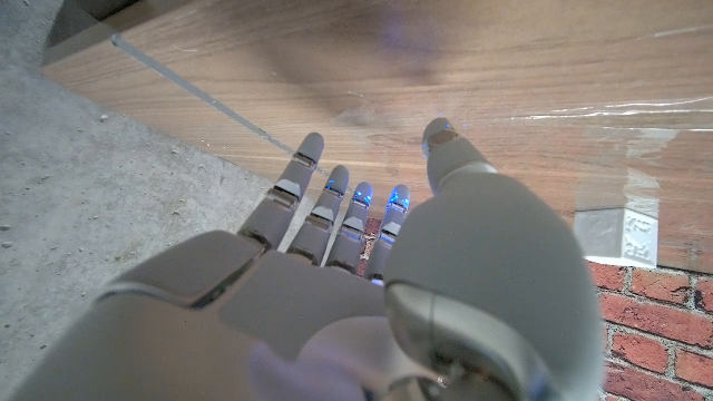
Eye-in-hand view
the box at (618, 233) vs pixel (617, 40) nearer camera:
pixel (617, 40)
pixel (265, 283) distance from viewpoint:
0.065m
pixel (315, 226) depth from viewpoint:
0.125m
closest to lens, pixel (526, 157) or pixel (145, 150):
pixel (526, 157)
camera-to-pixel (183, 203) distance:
0.434m
